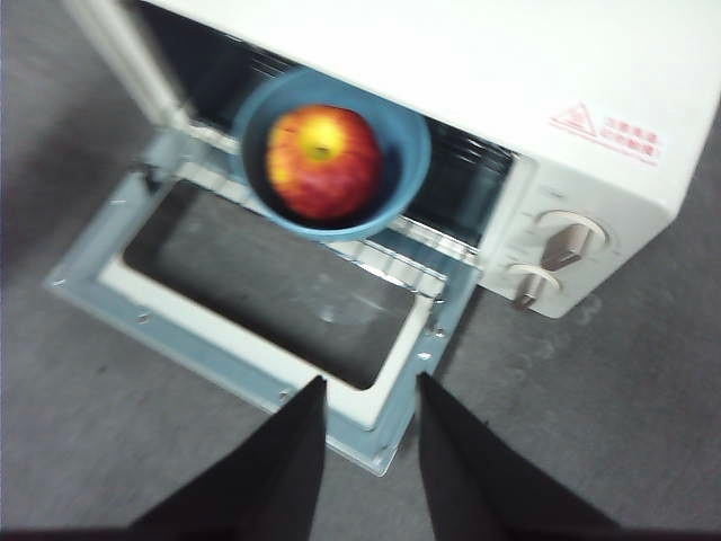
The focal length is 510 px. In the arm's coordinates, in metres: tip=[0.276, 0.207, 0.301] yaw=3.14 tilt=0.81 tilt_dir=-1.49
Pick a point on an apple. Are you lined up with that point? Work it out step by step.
Apple: pixel (321, 161)
Where the gripper would land, going straight down: (398, 470)
Gap right in the image: about -0.039 m
Gap up in the image: about 0.162 m
Image right, in the arm's axes = (cos(yaw), sin(yaw)) = (cos(3.14), sin(3.14)) = (-1.000, 0.002)
Image up, in the arm's axes = (-sin(yaw), cos(yaw)) = (-0.002, -1.000)
Move = gap right * image right + gap up * image up = -0.039 * (-1.000, 0.002) + 0.162 * (-0.002, -1.000) = (0.039, -0.162) m
New position = tip + move = (0.276, 0.207) + (0.039, -0.162) = (0.315, 0.045) m
Distance to move = sqrt(0.039^2 + (-0.162)^2) = 0.167 m
Lined up (within 0.02 m)? 0.167 >= 0.02, so no
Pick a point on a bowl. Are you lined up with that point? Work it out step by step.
Bowl: pixel (408, 145)
Where the gripper would land, going straight down: (398, 470)
Gap right in the image: about 0.013 m
Gap up in the image: about 0.179 m
Image right, in the arm's axes = (cos(yaw), sin(yaw)) = (cos(3.14), sin(3.14)) = (-1.000, 0.002)
Image up, in the arm's axes = (-sin(yaw), cos(yaw)) = (-0.002, -1.000)
Move = gap right * image right + gap up * image up = 0.013 * (-1.000, 0.002) + 0.179 * (-0.002, -1.000) = (-0.013, -0.179) m
New position = tip + move = (0.276, 0.207) + (-0.013, -0.179) = (0.263, 0.028) m
Distance to move = sqrt((-0.013)^2 + (-0.179)^2) = 0.179 m
Lined up (within 0.02 m)? 0.179 >= 0.02, so no
